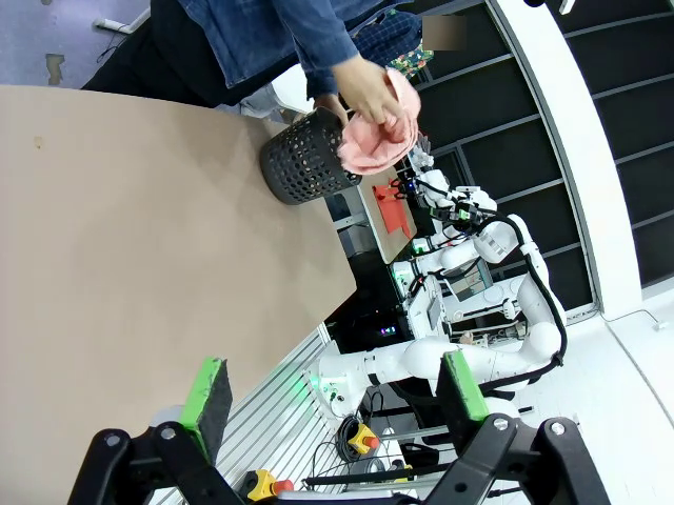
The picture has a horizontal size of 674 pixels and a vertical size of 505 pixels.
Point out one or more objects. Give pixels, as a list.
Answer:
- towel (376, 142)

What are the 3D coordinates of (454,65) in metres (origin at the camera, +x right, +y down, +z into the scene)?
(1.357, -2.205, 3.843)

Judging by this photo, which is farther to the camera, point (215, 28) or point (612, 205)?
point (612, 205)

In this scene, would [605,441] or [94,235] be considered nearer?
[94,235]

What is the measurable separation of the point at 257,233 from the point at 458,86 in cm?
392.3

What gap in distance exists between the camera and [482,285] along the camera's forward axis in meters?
3.109

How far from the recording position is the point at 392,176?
2668mm

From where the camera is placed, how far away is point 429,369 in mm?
987

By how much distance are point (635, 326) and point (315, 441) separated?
12.025ft

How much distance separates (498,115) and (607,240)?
1857 mm

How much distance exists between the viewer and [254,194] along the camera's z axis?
2.900ft

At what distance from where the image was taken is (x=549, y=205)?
3.832 m

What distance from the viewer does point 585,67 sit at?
3.133 metres

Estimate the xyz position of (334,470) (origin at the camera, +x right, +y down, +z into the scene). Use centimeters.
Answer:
(-0.4, 65.0, 104.8)

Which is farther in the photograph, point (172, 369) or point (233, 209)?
point (233, 209)

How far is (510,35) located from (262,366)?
14.228ft

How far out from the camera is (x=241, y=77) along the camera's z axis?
73.4 cm

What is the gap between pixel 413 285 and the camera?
223.6 cm
